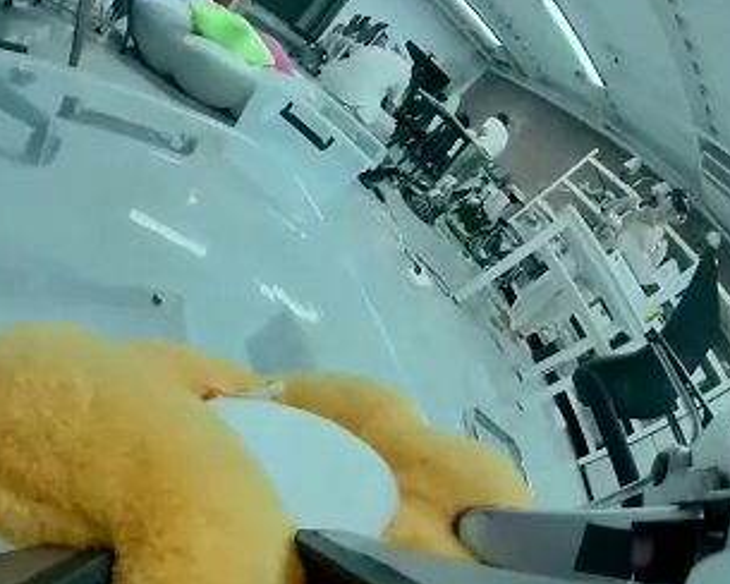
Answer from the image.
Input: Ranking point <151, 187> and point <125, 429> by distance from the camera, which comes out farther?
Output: point <151, 187>
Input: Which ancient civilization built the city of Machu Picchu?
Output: The Inca civilization built Machu Picchu.
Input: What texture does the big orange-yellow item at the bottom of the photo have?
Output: It has a soft, fluffy, fur-like texture.
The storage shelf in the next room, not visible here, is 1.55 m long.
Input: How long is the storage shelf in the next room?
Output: 1.55 m
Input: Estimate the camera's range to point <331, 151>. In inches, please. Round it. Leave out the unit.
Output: 41
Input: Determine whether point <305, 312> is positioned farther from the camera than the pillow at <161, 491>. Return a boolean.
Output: True
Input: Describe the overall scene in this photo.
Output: This is a tilted view of a bright indoor workspace with a shiny pale surface, white frames, a black chair and people in the background. A large orange-yellow plush item with a white middle fills the lower part, next to parts of a gripper. Green and pink cushions rest on something grey near the top.
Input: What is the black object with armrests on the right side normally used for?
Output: Sitting on
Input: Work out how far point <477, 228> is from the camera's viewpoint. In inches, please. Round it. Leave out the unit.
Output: 170
